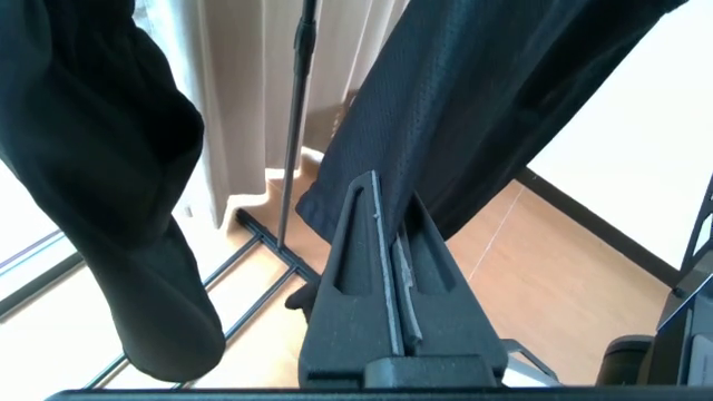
pixel <616, 118> depth ... 1.3 m
pixel <502, 312> depth (from camera) ... 1.3 m
pixel <226, 269> compared to pixel <563, 263>, nearer ... pixel <226, 269>
